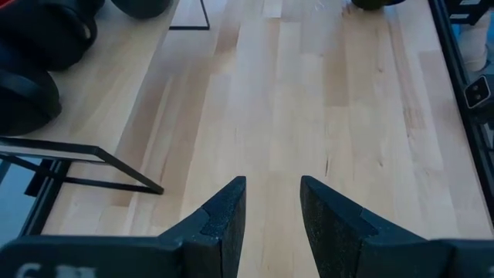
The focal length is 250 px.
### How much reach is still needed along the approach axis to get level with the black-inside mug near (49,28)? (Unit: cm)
24.9

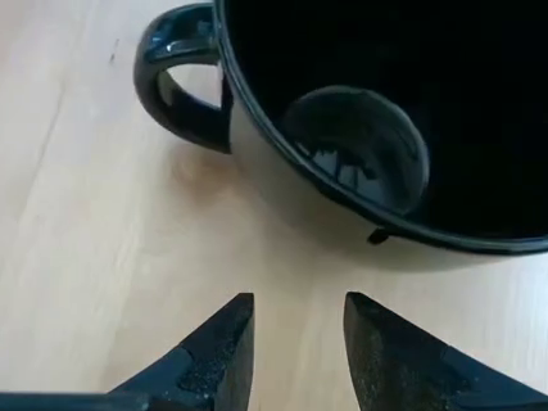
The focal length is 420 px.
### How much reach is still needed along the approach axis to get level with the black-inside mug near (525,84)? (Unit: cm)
4.7

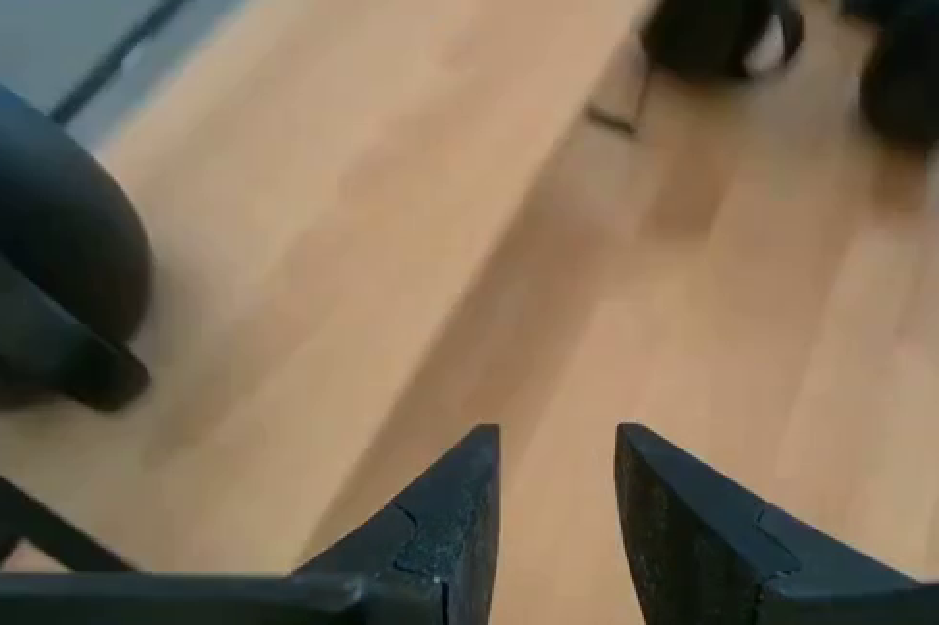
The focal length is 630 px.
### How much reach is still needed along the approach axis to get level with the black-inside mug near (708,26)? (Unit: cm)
40.2

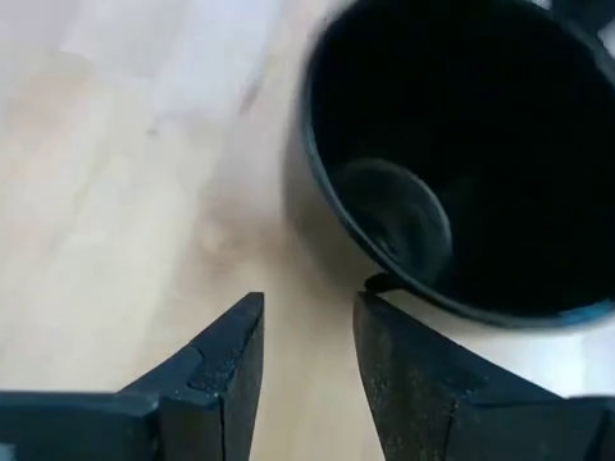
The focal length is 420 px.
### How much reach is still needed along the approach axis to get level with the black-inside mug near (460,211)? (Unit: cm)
6.8

